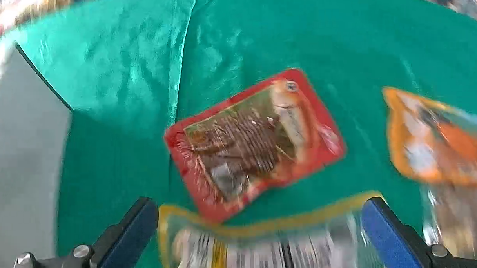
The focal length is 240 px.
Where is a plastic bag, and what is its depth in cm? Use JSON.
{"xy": [271, 134], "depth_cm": 16.8}
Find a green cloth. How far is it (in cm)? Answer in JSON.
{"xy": [141, 60], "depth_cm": 21.4}
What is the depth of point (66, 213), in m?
0.142
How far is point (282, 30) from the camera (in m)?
0.236
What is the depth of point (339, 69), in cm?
21.5
